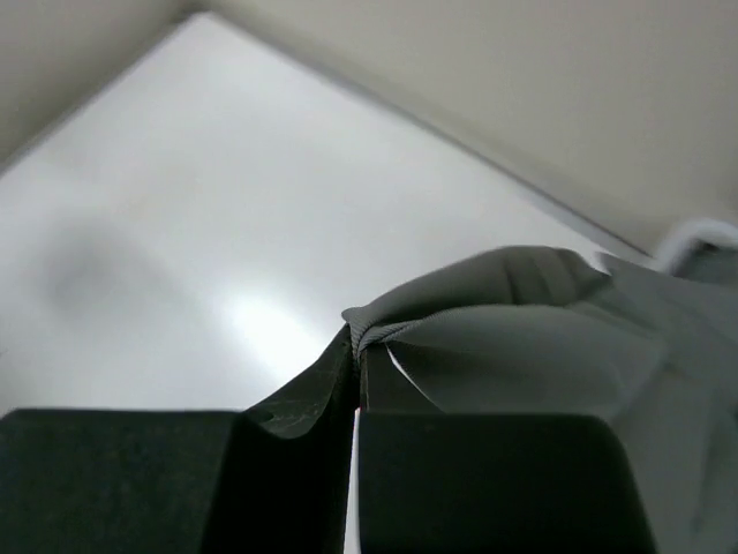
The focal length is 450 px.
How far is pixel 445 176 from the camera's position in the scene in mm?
654

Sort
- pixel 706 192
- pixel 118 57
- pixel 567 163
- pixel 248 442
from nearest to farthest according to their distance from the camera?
pixel 248 442 → pixel 706 192 → pixel 567 163 → pixel 118 57

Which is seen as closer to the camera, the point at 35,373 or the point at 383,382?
the point at 383,382

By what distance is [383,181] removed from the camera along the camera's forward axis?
660 millimetres

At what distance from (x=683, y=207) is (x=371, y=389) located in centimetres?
53.0

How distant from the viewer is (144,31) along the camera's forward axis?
2.773ft

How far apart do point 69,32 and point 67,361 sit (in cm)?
55.4

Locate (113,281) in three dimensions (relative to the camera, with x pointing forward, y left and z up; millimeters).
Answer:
(641, 380, -10)

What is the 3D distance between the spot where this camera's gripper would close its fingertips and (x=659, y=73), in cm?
39.7

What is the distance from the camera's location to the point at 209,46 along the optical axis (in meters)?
0.811

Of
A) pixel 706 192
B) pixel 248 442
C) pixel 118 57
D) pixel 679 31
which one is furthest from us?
pixel 118 57

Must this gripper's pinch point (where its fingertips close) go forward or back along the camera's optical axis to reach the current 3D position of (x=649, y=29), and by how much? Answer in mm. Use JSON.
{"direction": "forward", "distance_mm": 217}

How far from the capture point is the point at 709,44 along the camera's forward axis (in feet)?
1.133

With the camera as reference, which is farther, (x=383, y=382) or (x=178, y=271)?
(x=178, y=271)

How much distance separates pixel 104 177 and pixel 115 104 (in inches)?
6.01

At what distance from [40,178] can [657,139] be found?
87.7 centimetres

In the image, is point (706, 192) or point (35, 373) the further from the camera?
point (35, 373)

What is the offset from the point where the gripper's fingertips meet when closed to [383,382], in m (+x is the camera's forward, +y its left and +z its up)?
(-0.057, -0.007, -0.003)

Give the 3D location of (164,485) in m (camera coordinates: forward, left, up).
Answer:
(0.030, 0.015, -0.014)

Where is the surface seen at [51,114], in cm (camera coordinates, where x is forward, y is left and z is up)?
(79.9, 58.6, 28.4)

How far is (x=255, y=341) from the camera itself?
58.5 cm

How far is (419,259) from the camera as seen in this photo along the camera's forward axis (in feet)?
1.990

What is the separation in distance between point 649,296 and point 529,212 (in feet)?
0.625

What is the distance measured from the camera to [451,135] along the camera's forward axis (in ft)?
2.212

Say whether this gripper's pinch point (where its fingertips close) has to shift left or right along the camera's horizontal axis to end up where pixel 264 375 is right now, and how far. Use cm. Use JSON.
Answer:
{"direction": "left", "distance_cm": 13.8}

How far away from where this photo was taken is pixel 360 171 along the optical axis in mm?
671

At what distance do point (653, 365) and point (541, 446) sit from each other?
521 mm
